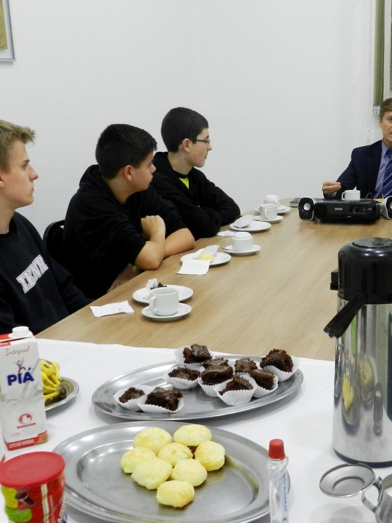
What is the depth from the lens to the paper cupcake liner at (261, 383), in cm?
118.8
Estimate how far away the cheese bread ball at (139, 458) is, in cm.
97.2
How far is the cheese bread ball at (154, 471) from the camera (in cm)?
93.7
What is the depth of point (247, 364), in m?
1.24
